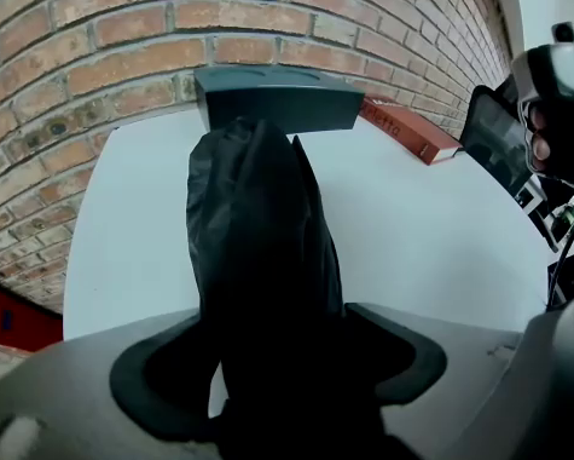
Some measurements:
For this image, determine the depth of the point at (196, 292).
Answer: 11.3 cm
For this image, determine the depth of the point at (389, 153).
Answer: 26.3 cm
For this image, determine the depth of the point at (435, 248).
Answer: 16.3 cm
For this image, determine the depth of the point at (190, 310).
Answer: 10.8 cm
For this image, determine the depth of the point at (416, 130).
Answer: 26.6 cm
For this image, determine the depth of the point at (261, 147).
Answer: 9.7 cm
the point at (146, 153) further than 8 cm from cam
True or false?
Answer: True
